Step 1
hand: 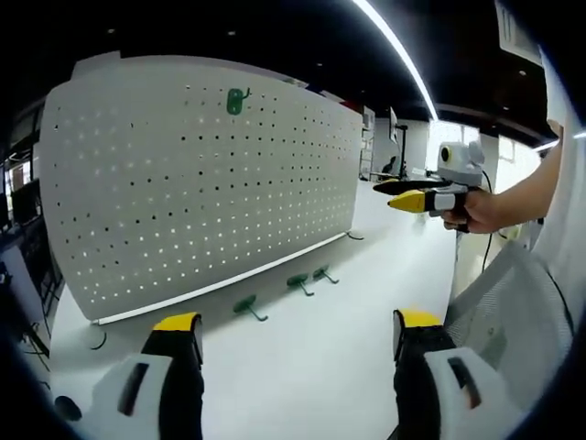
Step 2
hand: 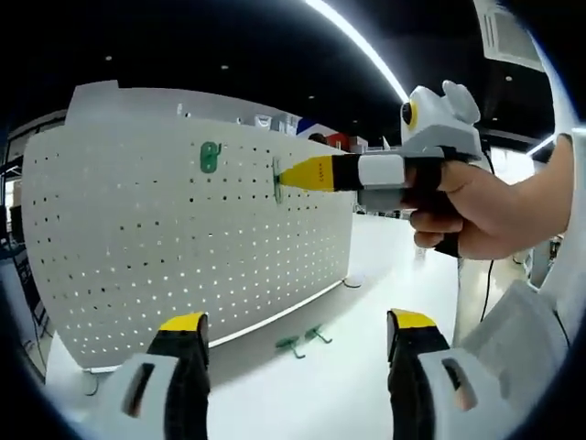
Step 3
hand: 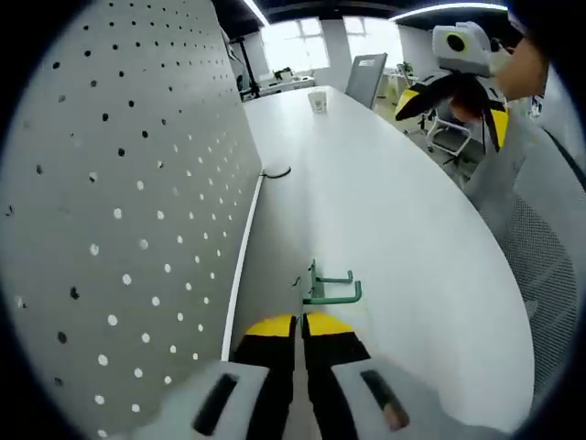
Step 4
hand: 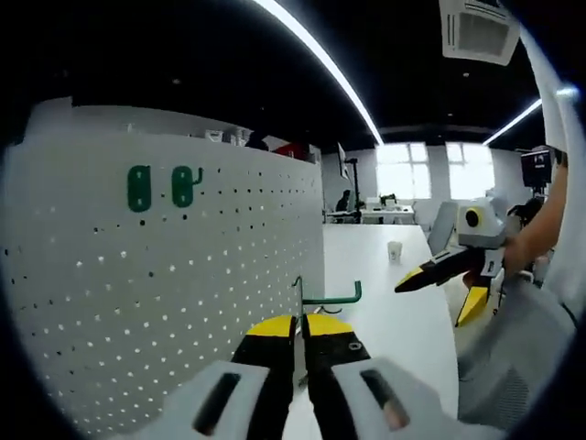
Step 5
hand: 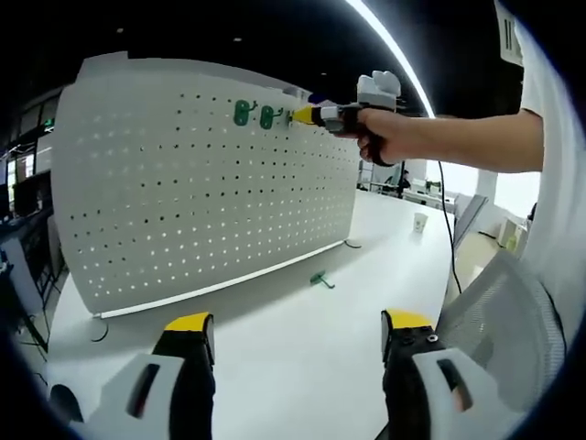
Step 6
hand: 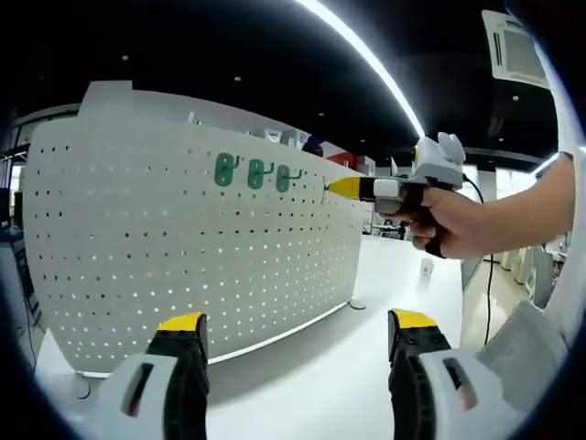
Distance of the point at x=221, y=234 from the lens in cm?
25.1 cm
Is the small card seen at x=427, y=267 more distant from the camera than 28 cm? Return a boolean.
true
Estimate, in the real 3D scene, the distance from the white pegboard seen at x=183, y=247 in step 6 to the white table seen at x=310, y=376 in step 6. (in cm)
28.3 cm
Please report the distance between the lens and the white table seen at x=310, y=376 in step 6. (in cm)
25.1 cm
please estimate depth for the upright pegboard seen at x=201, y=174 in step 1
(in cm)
25.1 cm
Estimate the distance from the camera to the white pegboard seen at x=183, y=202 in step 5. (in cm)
25.5 cm
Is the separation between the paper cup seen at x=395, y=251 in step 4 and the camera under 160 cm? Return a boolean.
true
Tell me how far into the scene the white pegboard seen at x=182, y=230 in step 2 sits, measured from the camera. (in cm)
23.1 cm
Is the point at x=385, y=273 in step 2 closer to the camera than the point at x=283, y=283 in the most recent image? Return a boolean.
false
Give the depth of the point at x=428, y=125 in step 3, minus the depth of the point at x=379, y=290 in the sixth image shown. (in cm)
149.9 cm
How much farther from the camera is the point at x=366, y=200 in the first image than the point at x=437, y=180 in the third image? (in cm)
82.2 cm
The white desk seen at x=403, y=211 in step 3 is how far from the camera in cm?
23.8 cm
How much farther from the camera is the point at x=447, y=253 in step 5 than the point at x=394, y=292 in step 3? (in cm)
40.0 cm
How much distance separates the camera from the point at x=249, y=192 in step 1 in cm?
31.8 cm
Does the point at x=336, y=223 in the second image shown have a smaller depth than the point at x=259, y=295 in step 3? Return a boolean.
false
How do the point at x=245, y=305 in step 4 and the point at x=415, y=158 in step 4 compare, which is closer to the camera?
the point at x=245, y=305 in step 4
